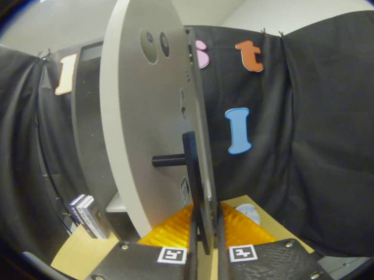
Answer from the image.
- more remote of pixel (308, 177) and pixel (181, 223): pixel (308, 177)
- pixel (225, 137) depth from viewpoint (centimetres): 81
- viewer distance to pixel (260, 252) (centimetres): 6
- 3D dist pixel (225, 137) to pixel (308, 177) (centimetres): 61
- pixel (314, 76) vs pixel (269, 257) farther: pixel (314, 76)
- distance between pixel (322, 86) and pixel (181, 223) (centimetres): 97
- pixel (322, 86) depth value (centimetres): 60
- range pixel (314, 76) to pixel (260, 252) (centimetres): 100
